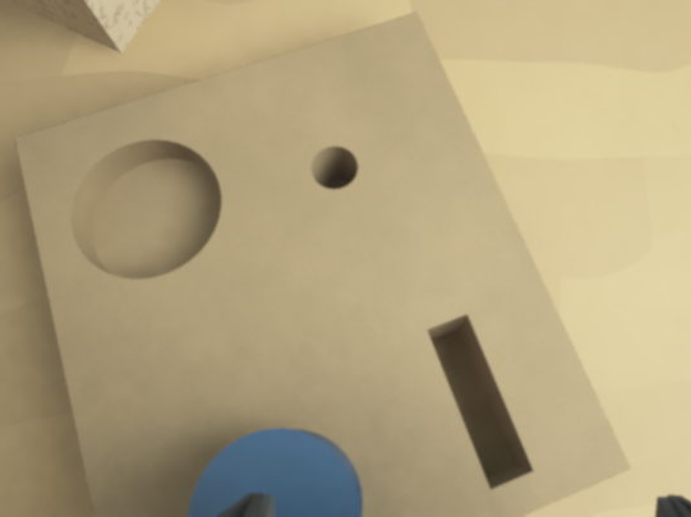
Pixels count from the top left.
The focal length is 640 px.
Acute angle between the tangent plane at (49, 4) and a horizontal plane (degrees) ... 90 degrees
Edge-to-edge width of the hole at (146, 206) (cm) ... 5cm
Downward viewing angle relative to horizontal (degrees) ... 74 degrees
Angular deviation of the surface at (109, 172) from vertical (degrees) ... 0 degrees
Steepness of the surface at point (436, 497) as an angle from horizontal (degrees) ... 0 degrees
